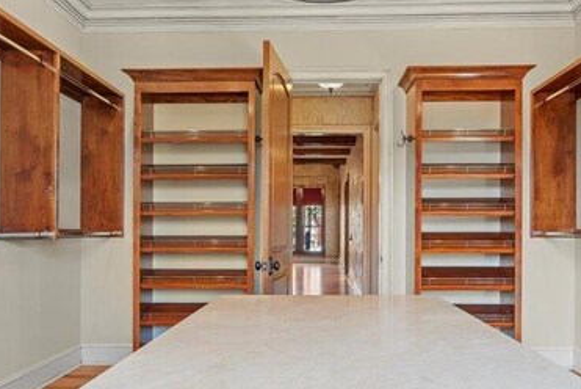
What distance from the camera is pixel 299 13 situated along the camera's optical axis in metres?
3.51

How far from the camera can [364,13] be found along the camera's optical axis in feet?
11.4

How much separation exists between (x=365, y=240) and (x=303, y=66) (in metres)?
2.62

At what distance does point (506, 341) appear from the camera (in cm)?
117

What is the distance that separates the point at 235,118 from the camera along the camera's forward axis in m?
3.60

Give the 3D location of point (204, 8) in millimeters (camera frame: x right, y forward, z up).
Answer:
(-634, 3560, 1372)

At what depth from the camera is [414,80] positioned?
125 inches

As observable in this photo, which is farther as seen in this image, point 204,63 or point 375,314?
point 204,63

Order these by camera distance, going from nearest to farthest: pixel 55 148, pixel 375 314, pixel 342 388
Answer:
pixel 342 388 → pixel 375 314 → pixel 55 148

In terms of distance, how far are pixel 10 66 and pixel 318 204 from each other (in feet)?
44.7

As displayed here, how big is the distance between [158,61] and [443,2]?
2.16m

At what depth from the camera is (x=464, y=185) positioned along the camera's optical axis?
11.2 feet

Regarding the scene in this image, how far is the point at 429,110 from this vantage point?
11.4 feet

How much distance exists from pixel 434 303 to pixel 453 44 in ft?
7.91

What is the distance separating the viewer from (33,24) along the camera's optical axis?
3136 millimetres

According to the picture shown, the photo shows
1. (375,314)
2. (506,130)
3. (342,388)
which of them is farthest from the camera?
(506,130)

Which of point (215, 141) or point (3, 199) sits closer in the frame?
point (3, 199)

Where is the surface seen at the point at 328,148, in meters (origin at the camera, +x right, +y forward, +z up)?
(0.67, 8.26, 0.80)

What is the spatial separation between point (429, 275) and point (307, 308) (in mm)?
1764

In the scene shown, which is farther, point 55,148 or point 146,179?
point 146,179

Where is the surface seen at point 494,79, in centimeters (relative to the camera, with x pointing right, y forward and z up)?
(134, 308, 75)

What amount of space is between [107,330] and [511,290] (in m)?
2.97

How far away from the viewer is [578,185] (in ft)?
10.7
